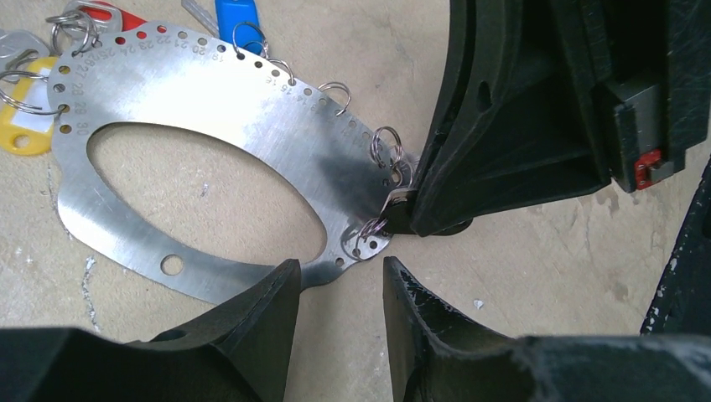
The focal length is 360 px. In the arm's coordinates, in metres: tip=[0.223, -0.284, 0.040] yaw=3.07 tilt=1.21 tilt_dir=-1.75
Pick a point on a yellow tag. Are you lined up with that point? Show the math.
Yellow tag: at (25, 129)
Where the gripper would land if it went straight down: (328, 276)
Error right in the image ≈ -0.135 m
Error up in the image ≈ 0.054 m
Image right, in the arm's axes = (cos(yaw), sin(yaw)) = (cos(3.07), sin(3.07)) = (-0.997, 0.072)
Image up, in the arm's axes = (-sin(yaw), cos(yaw)) = (-0.072, -0.997)
Move = error right × image right + error up × image up = -0.135 × (-0.997, 0.072) + 0.054 × (-0.072, -0.997) = (0.131, -0.064) m
Target = tip + move = (0.223, -0.284) + (0.131, -0.064) = (0.354, -0.348) m
Distance to move = √(0.131² + (-0.064)²) = 0.146 m
Lined up (within 0.02 m)? 0.146 ≥ 0.02, so no
